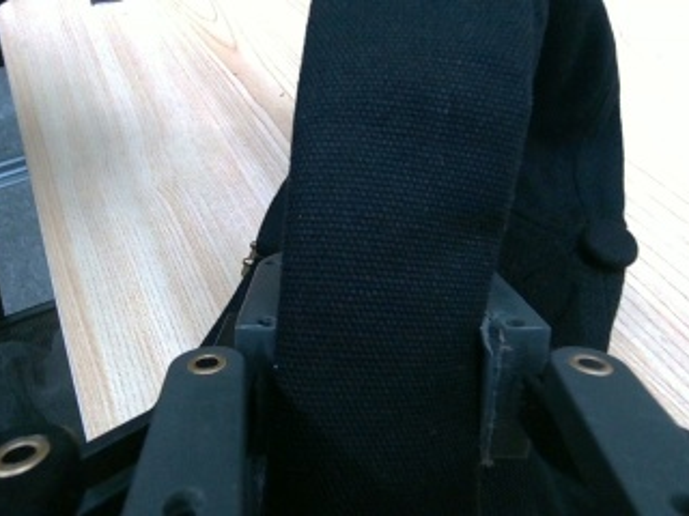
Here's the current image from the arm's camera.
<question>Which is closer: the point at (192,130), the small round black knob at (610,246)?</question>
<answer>The small round black knob at (610,246)</answer>
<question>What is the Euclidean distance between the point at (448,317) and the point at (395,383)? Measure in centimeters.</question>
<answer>1.4 centimeters</answer>
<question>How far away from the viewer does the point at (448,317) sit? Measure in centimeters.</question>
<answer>7.8 centimeters</answer>
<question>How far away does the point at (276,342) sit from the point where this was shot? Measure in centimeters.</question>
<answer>7.6 centimeters</answer>
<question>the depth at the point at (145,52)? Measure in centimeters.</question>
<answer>28.1 centimeters</answer>
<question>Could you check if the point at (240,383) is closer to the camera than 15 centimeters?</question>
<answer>Yes</answer>
